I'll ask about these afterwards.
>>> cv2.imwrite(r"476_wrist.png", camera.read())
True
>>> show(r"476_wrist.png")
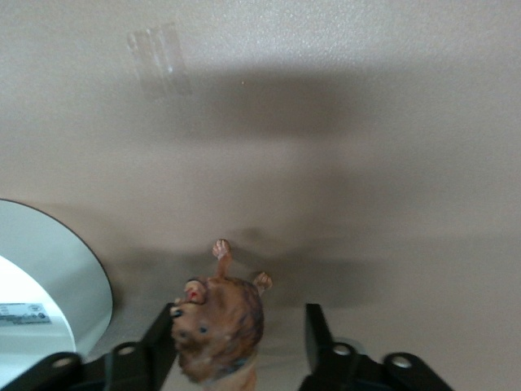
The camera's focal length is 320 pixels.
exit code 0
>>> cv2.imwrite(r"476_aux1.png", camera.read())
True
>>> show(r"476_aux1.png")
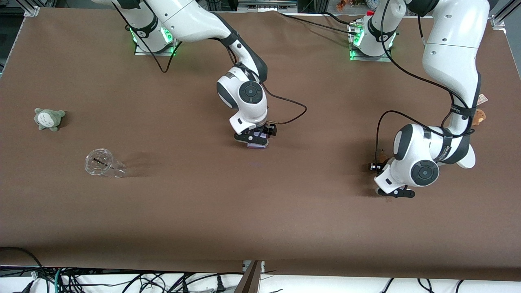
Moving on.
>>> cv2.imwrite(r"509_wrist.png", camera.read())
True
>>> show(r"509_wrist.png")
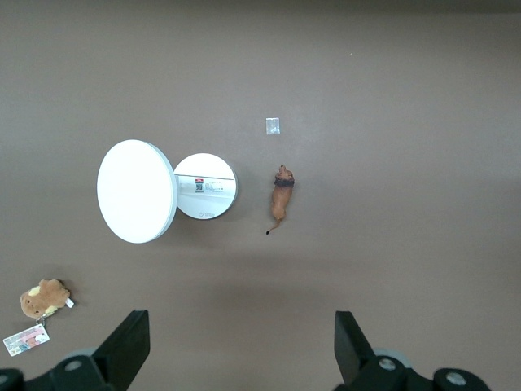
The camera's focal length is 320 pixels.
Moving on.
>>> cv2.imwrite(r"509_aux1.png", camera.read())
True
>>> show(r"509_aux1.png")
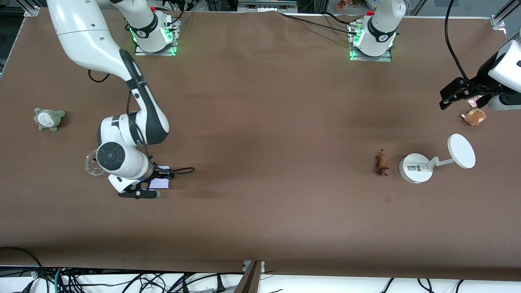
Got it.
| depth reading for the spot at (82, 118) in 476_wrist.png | 150 millimetres. |
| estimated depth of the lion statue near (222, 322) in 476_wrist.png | 110 millimetres. |
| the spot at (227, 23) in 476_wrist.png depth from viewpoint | 129 millimetres. |
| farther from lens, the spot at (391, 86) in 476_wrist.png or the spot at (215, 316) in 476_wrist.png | The spot at (391, 86) in 476_wrist.png. |
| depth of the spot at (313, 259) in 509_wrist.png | 592 millimetres. |
